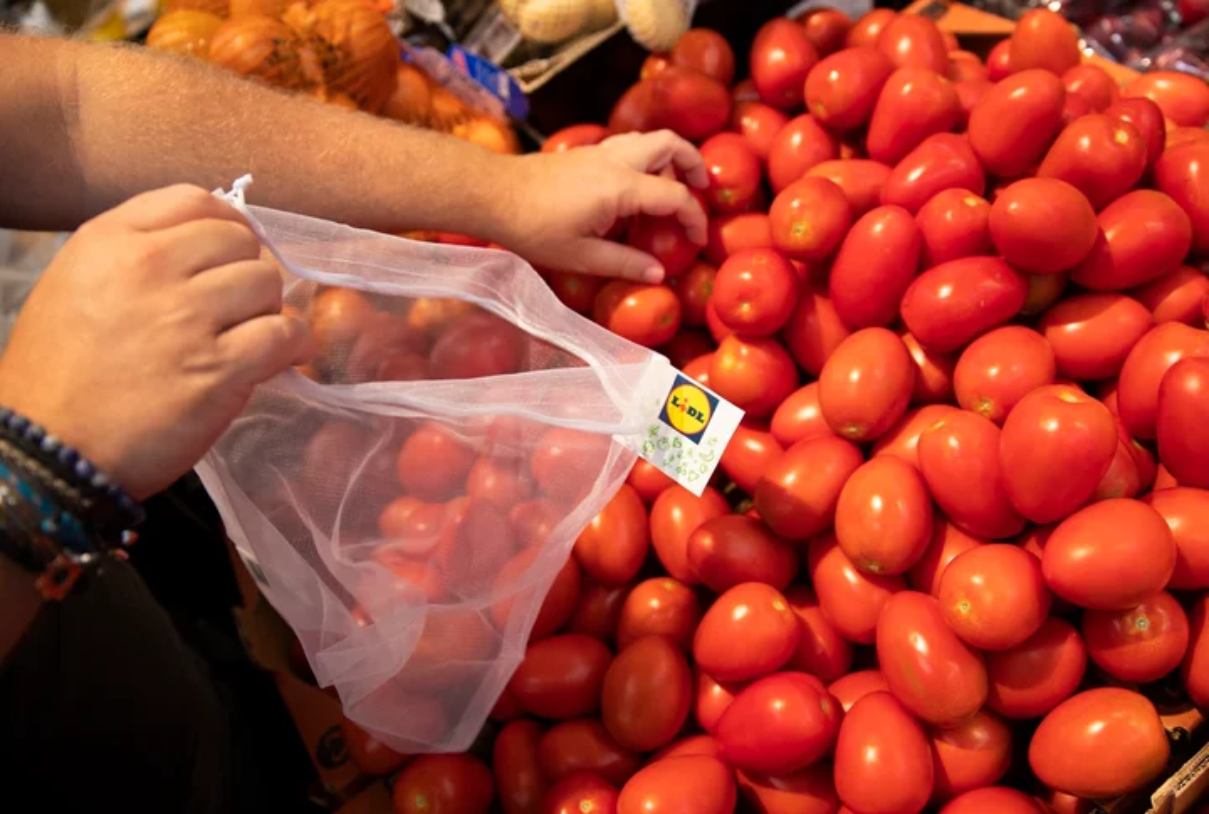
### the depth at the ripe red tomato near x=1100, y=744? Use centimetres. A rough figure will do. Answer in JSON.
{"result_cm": 56}

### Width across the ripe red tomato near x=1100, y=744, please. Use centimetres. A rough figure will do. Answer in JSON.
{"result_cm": 5}

